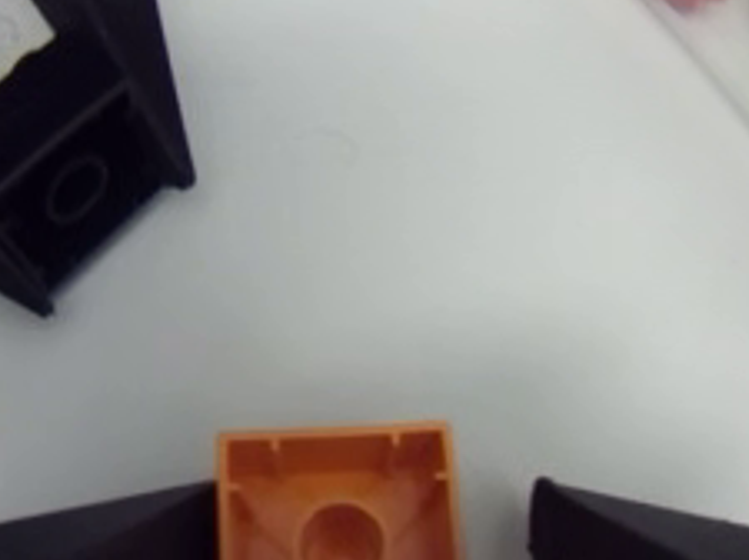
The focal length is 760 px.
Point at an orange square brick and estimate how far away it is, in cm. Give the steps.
Location: (341, 545)
Edges: (220, 550), (456, 538)
Size in the image = sqrt((456 - 220)^2 + (550 - 538)^2) = 236 px
True size ≈ 3.1 cm
Depth = focal length * true size / size in the image = 760 * 3.1 / 236 = 10.0 cm
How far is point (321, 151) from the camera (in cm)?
15.0
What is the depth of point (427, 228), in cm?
14.3
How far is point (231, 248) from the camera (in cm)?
13.8
